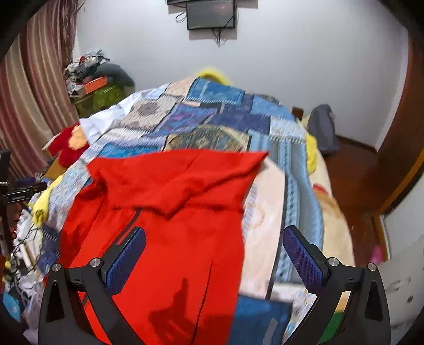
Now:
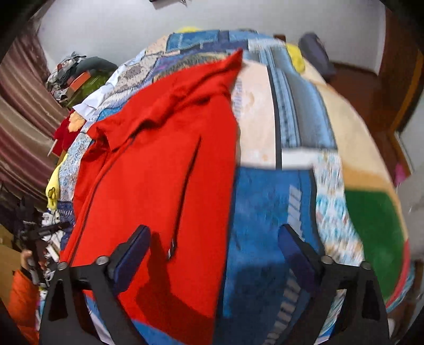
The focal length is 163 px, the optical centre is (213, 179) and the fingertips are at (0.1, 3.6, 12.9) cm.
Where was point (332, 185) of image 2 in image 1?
[302, 315]
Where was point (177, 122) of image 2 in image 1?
[187, 222]
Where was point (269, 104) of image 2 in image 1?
[277, 229]
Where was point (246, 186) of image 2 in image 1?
[240, 314]
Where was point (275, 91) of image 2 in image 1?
[285, 215]
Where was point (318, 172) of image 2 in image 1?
[295, 305]
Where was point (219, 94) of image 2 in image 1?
[235, 209]
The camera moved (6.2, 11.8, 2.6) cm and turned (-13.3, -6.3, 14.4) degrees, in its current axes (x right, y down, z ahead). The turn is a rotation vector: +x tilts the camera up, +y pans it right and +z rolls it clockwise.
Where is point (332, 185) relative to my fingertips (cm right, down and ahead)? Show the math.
Match in image 1: (302, 315)
Lens distortion: too large to triangulate
Estimated depth ≈ 14.8 cm
Right of the camera ≈ 13.4 cm
Down from the camera ≈ 0.7 cm
Offset = (right, down, depth) - fingertips = (13.4, 0.7, 14.8) - (0.1, 3.6, 12.9) = (13.3, -2.9, 1.9) cm
Between the fingers? no
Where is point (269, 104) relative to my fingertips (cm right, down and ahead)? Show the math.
Match in image 1: (277, 229)
Lens distortion: too large to triangulate
Estimated depth ≈ 23.5 cm
Right of the camera ≈ 9.2 cm
Down from the camera ≈ -12.2 cm
Offset = (right, down, depth) - fingertips = (9.2, -12.2, 23.5) - (0.1, 3.6, 12.9) = (9.1, -15.8, 10.6) cm
Between the fingers? no
